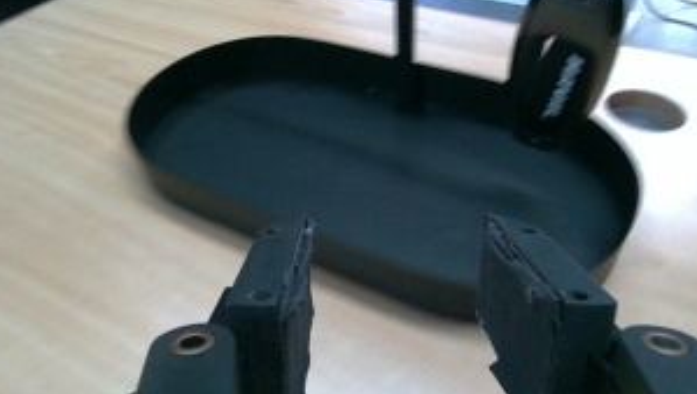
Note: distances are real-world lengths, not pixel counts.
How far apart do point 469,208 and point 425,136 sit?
67 mm

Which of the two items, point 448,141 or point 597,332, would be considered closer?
point 597,332

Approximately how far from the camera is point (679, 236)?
10.10 inches

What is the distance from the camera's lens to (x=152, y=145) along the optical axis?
0.332 m

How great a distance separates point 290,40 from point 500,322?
31.2cm

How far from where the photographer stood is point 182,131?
1.131ft

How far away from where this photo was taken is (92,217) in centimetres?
29.0

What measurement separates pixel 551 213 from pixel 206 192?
18.2cm

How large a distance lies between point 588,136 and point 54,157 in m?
0.329

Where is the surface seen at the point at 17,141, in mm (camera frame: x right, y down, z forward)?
(-227, -38, 350)

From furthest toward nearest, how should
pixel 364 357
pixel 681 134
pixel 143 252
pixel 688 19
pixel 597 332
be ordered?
pixel 688 19
pixel 681 134
pixel 143 252
pixel 364 357
pixel 597 332

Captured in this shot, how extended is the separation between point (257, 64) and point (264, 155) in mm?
90

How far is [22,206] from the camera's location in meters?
0.302

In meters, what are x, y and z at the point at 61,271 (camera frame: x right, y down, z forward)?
(-0.150, 0.039, 0.263)

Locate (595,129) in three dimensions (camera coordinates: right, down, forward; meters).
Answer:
(0.135, -0.037, 0.277)

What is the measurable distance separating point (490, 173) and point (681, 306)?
117mm

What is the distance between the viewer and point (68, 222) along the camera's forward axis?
0.288 metres

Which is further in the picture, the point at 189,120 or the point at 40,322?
the point at 189,120

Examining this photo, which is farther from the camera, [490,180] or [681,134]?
[681,134]

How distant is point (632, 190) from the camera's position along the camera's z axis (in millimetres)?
245

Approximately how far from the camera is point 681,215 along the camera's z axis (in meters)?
0.266

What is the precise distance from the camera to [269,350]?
7.4cm

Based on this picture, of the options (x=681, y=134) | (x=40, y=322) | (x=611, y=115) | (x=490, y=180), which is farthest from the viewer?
(x=611, y=115)
